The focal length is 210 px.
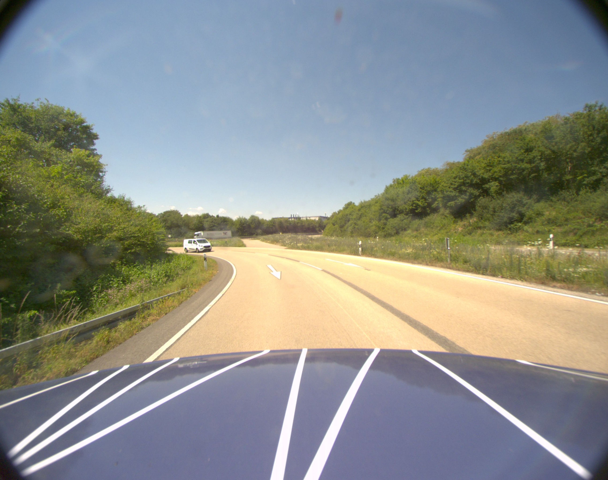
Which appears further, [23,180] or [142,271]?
[142,271]

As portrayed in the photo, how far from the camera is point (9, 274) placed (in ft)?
17.8

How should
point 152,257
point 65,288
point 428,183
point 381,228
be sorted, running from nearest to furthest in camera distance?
point 65,288 → point 152,257 → point 428,183 → point 381,228

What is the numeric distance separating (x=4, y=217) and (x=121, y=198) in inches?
511

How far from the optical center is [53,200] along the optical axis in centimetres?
886

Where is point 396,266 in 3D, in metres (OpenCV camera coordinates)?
(4.34, 1.15, 10.18)

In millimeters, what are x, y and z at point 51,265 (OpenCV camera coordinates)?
(-7711, 711, 6493)

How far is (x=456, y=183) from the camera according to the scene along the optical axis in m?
30.4

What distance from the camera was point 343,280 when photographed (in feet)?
26.1

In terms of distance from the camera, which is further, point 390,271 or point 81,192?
point 81,192

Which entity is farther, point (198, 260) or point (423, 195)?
point (423, 195)

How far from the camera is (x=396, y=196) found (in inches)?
1777

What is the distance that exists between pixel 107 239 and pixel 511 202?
111 ft

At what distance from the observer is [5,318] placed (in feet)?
14.4

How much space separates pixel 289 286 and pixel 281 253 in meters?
14.7

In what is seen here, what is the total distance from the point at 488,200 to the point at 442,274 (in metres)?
27.6

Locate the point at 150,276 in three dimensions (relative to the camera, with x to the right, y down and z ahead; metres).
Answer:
(-6.78, 1.49, 9.36)

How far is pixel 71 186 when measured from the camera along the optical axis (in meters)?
11.7

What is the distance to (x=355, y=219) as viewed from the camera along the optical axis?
6005cm

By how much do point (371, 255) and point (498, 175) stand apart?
2217 cm

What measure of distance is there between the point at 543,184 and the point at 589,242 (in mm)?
11165

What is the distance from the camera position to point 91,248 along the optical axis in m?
7.64

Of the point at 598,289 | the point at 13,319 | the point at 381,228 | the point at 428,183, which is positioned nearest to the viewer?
the point at 13,319
